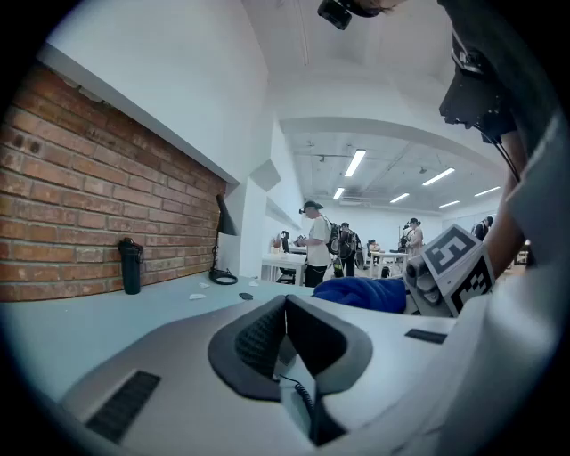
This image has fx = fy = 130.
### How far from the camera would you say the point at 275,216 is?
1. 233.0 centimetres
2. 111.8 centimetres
1. 233.0 centimetres

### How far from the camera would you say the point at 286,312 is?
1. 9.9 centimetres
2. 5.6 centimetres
1. 9.9 centimetres

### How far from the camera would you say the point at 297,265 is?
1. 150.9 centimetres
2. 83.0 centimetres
1. 150.9 centimetres

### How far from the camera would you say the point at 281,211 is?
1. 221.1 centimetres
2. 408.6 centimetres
1. 221.1 centimetres

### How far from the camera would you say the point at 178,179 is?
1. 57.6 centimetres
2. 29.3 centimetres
1. 57.6 centimetres

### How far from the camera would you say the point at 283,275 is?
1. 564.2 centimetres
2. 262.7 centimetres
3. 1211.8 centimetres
2. 262.7 centimetres

